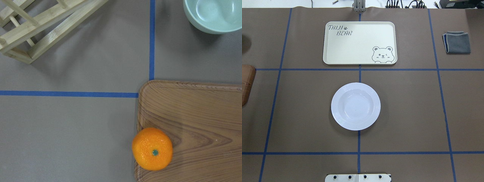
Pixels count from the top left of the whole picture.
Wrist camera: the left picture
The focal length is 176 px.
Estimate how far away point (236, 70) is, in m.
0.349
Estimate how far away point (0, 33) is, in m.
0.363
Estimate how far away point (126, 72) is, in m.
0.357
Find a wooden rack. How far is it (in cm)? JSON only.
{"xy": [41, 26], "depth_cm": 28.9}
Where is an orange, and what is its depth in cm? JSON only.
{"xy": [153, 148], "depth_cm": 28.8}
